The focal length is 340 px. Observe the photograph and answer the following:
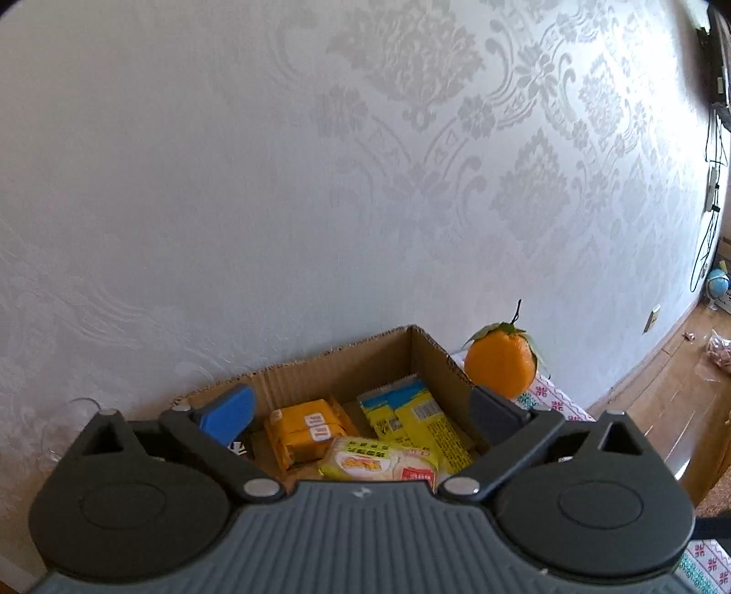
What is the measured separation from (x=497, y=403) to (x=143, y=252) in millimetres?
261

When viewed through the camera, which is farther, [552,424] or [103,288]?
[103,288]

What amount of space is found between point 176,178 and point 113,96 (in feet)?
0.294

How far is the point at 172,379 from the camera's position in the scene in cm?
28.4

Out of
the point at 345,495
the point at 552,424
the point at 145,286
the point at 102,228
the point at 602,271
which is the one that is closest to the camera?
the point at 345,495

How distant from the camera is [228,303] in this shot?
0.278 metres

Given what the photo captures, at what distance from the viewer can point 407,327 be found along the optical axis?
34.6 cm

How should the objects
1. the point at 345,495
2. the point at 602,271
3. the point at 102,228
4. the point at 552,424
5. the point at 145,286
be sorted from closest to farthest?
the point at 345,495 < the point at 552,424 < the point at 102,228 < the point at 145,286 < the point at 602,271

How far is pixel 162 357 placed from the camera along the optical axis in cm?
27.1

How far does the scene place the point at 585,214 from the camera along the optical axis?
1.431 feet

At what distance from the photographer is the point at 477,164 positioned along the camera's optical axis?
319 millimetres

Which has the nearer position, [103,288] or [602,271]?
[103,288]

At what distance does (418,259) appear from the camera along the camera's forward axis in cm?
34.1

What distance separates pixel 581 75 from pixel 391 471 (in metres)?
0.534

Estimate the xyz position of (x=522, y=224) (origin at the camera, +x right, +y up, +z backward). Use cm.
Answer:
(20.1, 10.3, -38.4)

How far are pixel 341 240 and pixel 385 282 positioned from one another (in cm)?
6.7

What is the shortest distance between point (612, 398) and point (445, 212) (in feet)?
3.682

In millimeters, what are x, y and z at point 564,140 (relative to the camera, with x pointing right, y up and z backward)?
(269, 220, -355)

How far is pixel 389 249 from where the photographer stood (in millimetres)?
322

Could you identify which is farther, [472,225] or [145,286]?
[472,225]

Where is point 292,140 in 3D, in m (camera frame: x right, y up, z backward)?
(-0.054, 0.130, -0.241)

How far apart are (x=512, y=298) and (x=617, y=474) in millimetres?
416

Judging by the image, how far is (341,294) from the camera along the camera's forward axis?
32.2 centimetres
